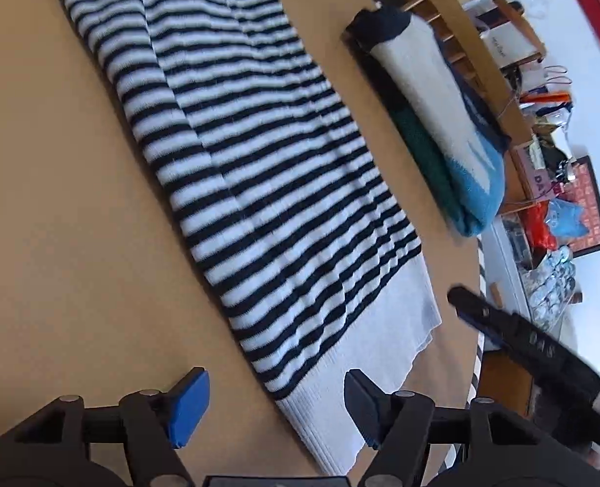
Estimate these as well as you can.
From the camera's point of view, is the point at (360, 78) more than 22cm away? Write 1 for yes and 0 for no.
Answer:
1
